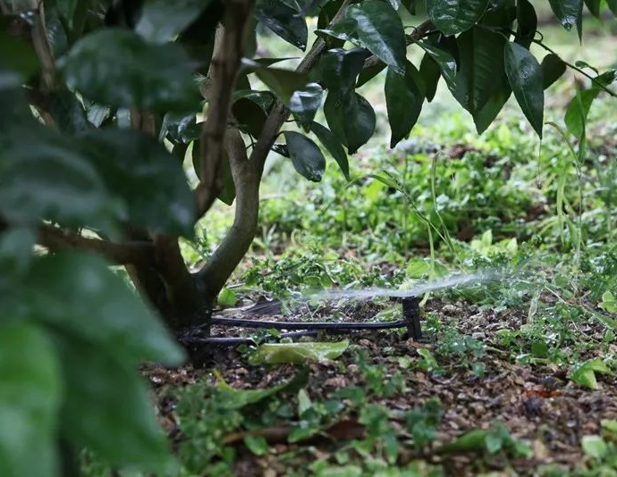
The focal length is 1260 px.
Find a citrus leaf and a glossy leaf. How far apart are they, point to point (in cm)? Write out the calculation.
Citrus leaf: at (131, 71), depth ≈ 77.6 cm
Glossy leaf: at (104, 303), depth ≈ 72.7 cm
Offset in the image plane ≈ 14.0 cm
Depth offset = 77.6 - 72.7 = 4.9 cm
Distance = sqrt(offset in the image plane^2 + depth offset^2) = sqrt(14.0^2 + 4.9^2) = 14.8 cm
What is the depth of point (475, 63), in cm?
111.5
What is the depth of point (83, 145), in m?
0.800
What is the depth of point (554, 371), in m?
1.087
